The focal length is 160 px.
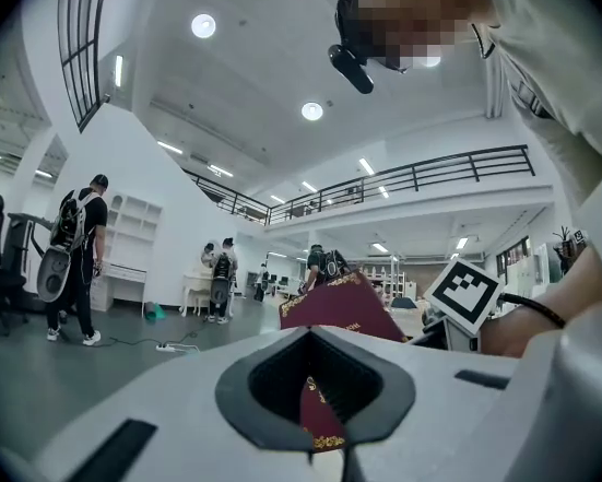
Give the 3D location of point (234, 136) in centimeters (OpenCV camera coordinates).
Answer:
(-258.1, -406.4, 559.8)

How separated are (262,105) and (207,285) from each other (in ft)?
17.586

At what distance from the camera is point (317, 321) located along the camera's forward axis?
0.253m

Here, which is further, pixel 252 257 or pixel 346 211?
pixel 252 257

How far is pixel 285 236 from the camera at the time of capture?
5665 millimetres

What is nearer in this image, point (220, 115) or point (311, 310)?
point (311, 310)

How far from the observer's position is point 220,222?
146.23 inches

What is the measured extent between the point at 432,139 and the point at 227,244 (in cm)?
525.8

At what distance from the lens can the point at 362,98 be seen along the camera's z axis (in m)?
3.577

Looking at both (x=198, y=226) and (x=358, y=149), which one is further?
(x=358, y=149)

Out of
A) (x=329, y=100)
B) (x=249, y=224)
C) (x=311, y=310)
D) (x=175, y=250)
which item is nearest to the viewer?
(x=311, y=310)

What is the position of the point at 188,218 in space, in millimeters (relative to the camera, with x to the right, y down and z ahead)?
(-2305, -483, 3030)

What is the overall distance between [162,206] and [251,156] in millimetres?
5005

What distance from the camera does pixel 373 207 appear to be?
10.909ft

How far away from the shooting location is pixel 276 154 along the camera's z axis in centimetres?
629.1

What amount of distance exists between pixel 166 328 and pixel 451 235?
6.395 meters

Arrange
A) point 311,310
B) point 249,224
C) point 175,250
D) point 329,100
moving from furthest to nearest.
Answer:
point 249,224 > point 329,100 > point 175,250 > point 311,310

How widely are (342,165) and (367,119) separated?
7.509 ft

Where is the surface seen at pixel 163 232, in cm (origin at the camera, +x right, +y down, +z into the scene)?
(-255.3, -18.0, 258.2)

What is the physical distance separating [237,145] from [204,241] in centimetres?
473.1

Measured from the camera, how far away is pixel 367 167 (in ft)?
19.820

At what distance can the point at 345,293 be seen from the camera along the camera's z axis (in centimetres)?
26.6

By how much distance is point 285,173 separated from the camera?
6973 mm
